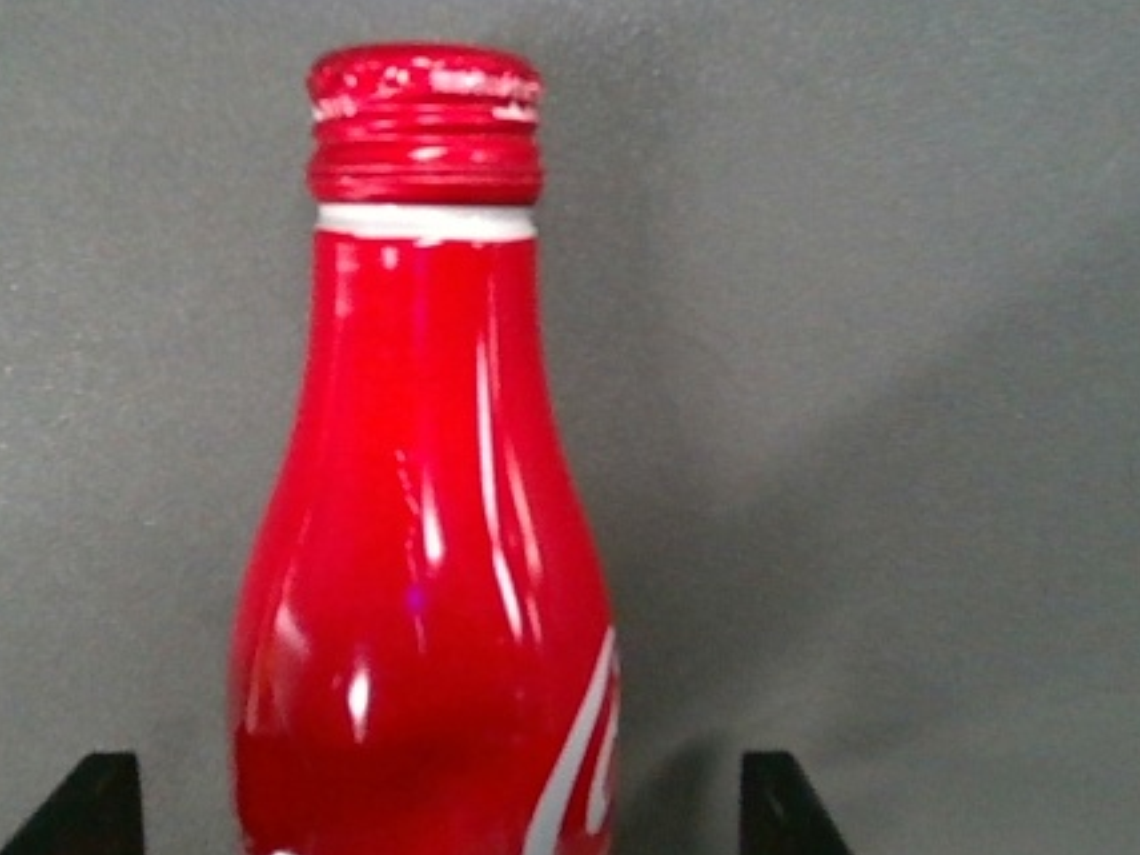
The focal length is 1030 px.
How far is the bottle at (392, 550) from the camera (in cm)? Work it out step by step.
True size ≈ 4.2 cm
Edges: (257, 550), (592, 550)
Size in the image = 592 − 257 = 335 px
Distance = focal length × true size / size in the image = 1030 × 4.2 / 335 = 12.9 cm
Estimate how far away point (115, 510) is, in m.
0.159
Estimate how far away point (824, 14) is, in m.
0.144
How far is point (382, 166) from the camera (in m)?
0.117
